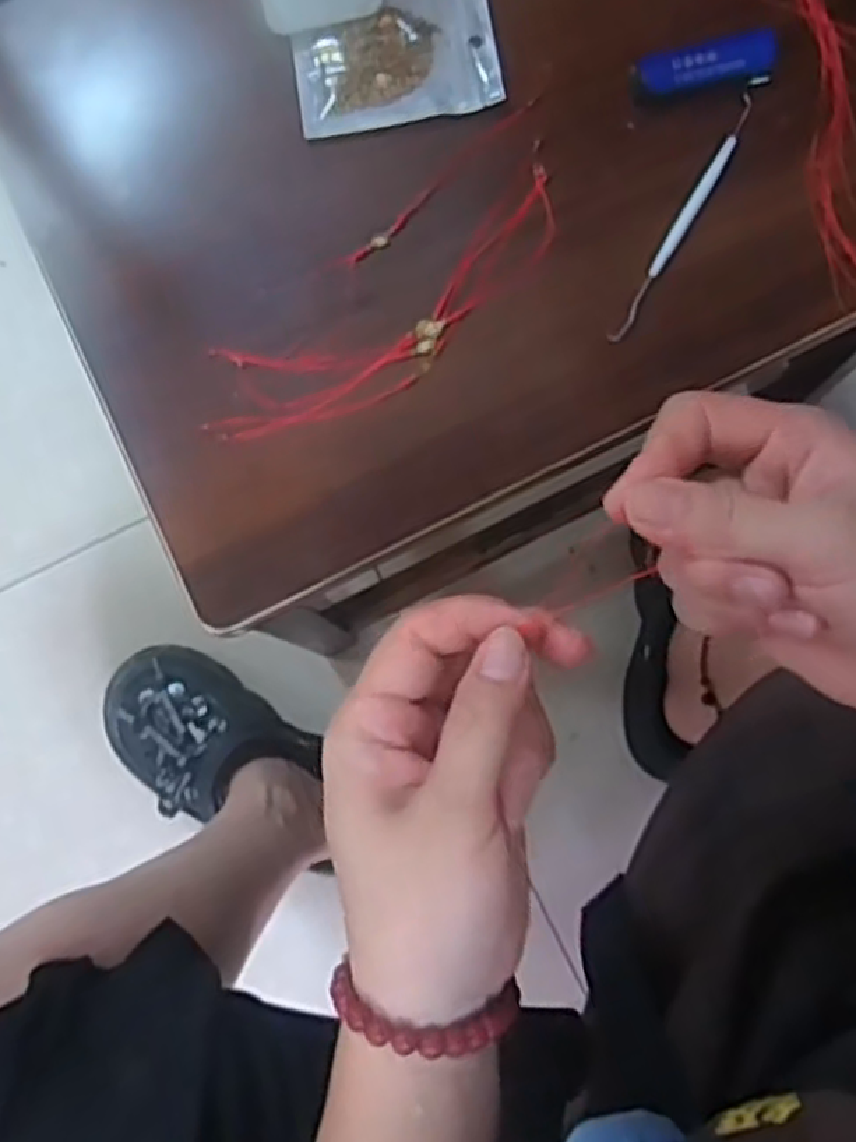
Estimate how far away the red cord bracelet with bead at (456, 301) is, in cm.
48.6
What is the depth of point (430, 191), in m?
0.501
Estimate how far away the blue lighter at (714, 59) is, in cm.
49.8
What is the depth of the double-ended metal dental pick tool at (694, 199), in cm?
48.5
